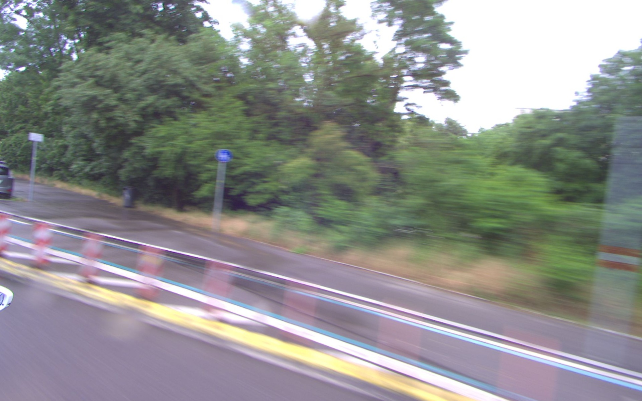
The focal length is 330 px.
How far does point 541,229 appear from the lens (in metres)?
7.23

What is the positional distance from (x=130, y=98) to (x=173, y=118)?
1.72 metres

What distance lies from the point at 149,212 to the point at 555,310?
1540cm

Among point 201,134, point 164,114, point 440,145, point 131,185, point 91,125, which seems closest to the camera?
point 440,145

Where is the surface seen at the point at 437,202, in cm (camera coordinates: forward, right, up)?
(804, 281, 17)

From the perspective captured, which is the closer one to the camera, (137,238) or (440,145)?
(137,238)

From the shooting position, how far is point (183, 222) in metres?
12.9

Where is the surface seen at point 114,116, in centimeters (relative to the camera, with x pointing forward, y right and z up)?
(1257, -794, 343)

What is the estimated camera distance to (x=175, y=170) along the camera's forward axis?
13.0 metres

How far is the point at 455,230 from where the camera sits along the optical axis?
915cm

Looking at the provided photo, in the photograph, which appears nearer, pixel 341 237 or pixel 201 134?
pixel 341 237

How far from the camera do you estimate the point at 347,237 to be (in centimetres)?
912

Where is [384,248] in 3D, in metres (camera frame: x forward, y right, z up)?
(8.45, 1.57, -0.96)

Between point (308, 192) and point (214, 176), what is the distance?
12.0 ft

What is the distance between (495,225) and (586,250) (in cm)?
179

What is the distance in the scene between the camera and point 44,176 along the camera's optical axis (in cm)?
3323

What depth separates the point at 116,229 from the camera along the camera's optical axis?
9467 millimetres

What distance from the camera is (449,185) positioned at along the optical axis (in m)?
7.27

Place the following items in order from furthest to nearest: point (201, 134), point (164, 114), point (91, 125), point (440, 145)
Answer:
point (164, 114)
point (91, 125)
point (201, 134)
point (440, 145)

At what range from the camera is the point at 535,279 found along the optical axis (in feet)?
20.9

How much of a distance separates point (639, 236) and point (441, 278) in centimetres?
389

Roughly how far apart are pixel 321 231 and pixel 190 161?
542cm

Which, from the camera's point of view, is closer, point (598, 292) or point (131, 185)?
point (598, 292)
